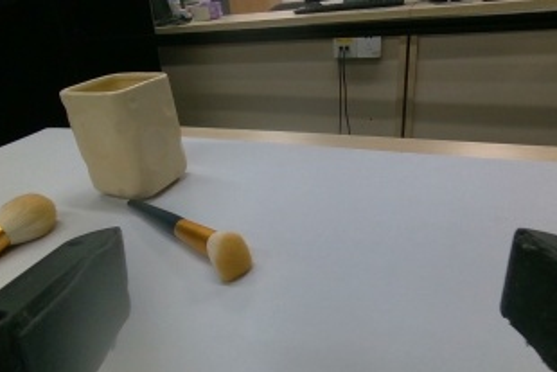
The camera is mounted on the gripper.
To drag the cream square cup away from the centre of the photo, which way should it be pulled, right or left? left
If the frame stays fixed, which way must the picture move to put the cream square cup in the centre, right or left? right
